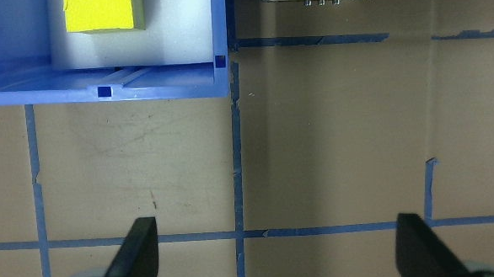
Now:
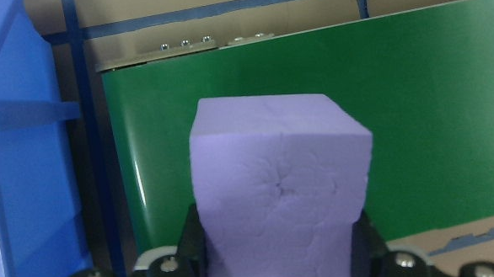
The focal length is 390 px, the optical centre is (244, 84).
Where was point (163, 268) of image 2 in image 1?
on the gripper
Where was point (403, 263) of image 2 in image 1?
on the gripper
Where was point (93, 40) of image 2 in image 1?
out of view
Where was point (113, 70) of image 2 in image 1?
out of view
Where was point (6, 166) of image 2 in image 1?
out of view
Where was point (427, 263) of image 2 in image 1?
on the gripper
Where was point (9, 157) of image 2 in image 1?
out of view
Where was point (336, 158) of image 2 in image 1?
out of view
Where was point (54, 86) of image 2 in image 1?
out of view
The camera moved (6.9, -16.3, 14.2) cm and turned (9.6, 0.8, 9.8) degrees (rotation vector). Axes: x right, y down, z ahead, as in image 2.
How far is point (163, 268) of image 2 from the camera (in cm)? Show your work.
In image 1: it moves with the camera, so can't triangulate
Estimated depth ≈ 10.8 cm
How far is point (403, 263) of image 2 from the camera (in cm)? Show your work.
In image 1: it moves with the camera, so can't triangulate
Estimated depth ≈ 10.9 cm
